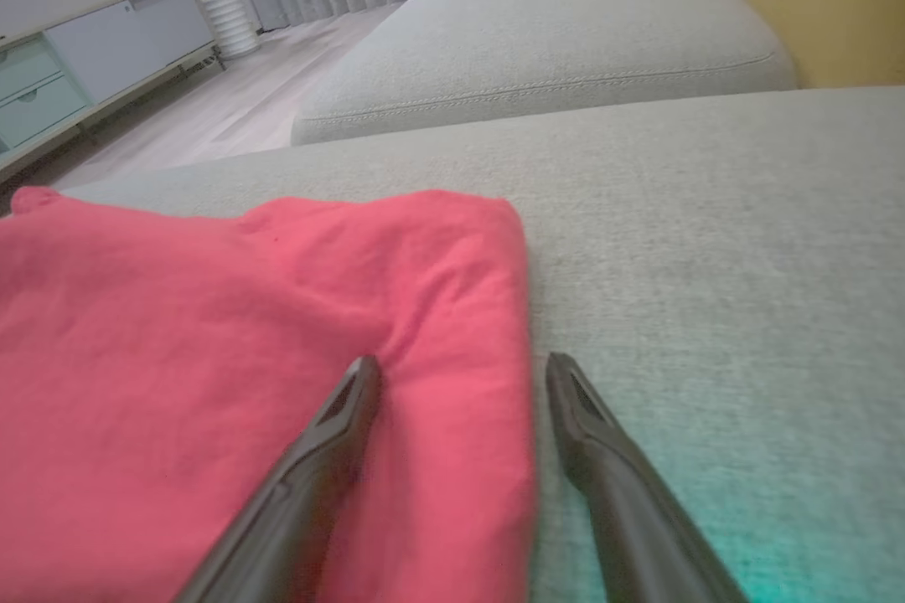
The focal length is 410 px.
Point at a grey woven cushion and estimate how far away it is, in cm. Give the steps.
Pixel: (461, 61)
Edges: (327, 75), (767, 25)
Apparent size = √((767 - 327)² + (75 - 25)²) = 443 px
Physical size ≈ 48.0 cm
Depth = focal length × physical size / apparent size = 410 × 48.0 / 443 = 44.4 cm
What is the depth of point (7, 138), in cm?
150.9
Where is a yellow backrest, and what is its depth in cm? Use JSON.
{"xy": [863, 43], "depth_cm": 31.9}
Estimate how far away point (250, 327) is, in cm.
10.4
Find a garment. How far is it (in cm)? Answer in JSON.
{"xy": [159, 333], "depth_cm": 10.4}
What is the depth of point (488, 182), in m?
0.186
